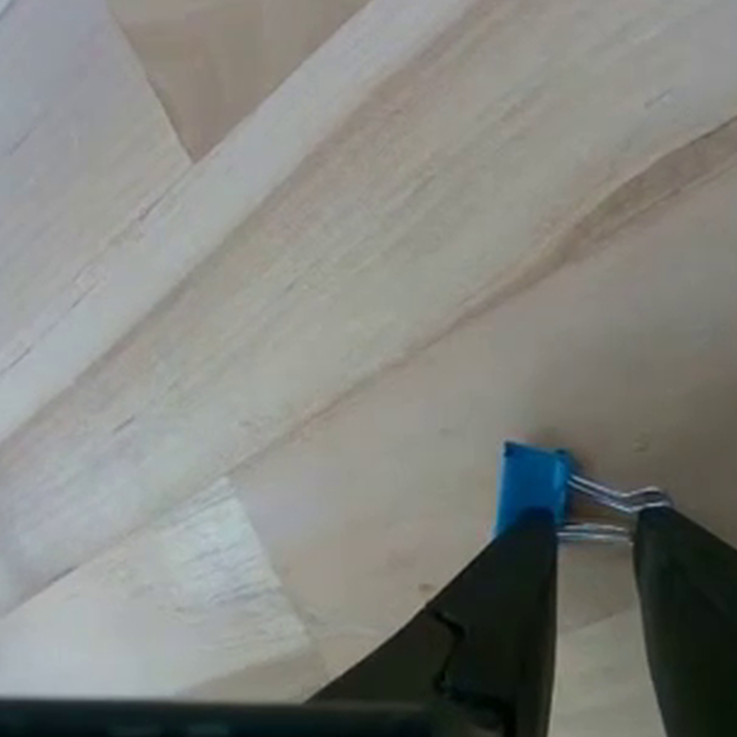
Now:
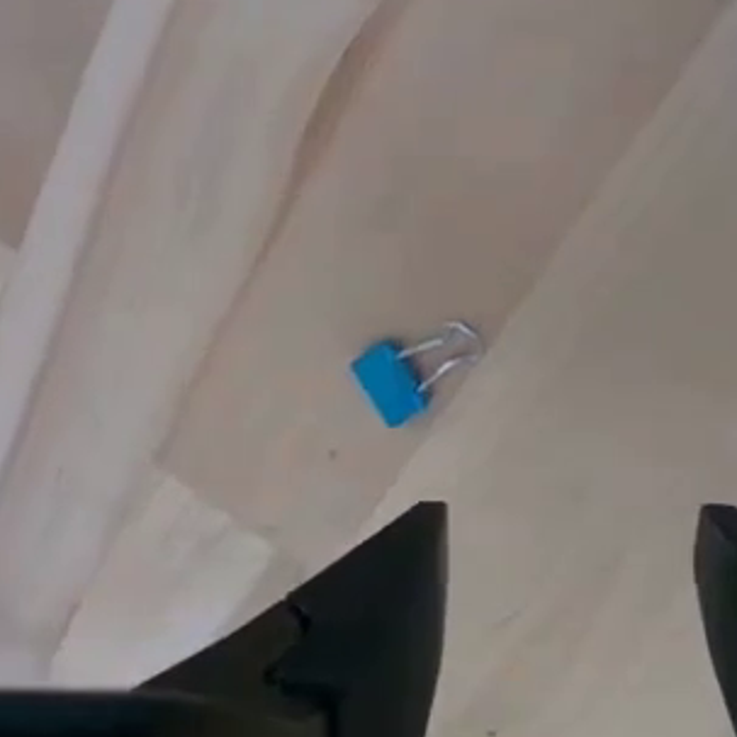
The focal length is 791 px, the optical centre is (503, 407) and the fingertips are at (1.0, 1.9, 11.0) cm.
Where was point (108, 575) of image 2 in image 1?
[116, 558]
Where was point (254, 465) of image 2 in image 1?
[332, 540]
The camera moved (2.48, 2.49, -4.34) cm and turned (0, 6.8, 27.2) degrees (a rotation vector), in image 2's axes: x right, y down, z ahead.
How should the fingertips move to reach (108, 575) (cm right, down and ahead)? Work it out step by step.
In image 1: (116, 558)
Lens distortion: small
With the camera's turn undone = (116, 558) rotated by (0, -6.8, -27.2) degrees = (118, 760)
Shift in y = 760 - 575 = 185 px
Pixels from centre = 760 - 407 = 353 px
Depth = (focal length * move down - pixels from centre * move ahead) / shift = (791 * 2.49 - 353 * (-4.34)) / 185 = (1969.59 - (-1532.02)) / 185 = 3501.61 / 185 = 18.9 cm
Right of the camera = (x - centre x) * depth / focal length = (108 - 503) * 18.9 / 791 = -9.4 cm
Down from the camera = (y - centre y) * depth / focal length = (575 - 407) * 18.9 / 791 = 4.0 cm
Offset = (right, down, depth) - fingertips = (-9.4, 4.0, 18.9) - (1.0, 1.9, 11.0) = (-10.4, 2.1, 7.9) cm
Between the fingers? no
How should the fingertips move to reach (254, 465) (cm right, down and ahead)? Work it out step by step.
In image 1: (332, 540)
Lens distortion: small
With the camera's turn undone = (332, 540) rotated by (0, -6.8, -27.2) degrees = (318, 631)
Shift in y = 631 - 465 = 166 px
Pixels from centre = 631 - 407 = 224 px
Depth = (focal length * move down - pixels from centre * move ahead) / shift = (791 * 2.49 - 224 * (-4.34)) / 166 = (1969.59 - (-972.16)) / 166 = 2941.75 / 166 = 17.7 cm
Right of the camera = (x - centre x) * depth / focal length = (254 - 503) * 17.7 / 791 = -5.6 cm
Down from the camera = (y - centre y) * depth / focal length = (465 - 407) * 17.7 / 791 = 1.3 cm
Offset = (right, down, depth) - fingertips = (-5.6, 1.3, 17.7) - (1.0, 1.9, 11.0) = (-6.6, -0.6, 6.7) cm
Between the fingers? no
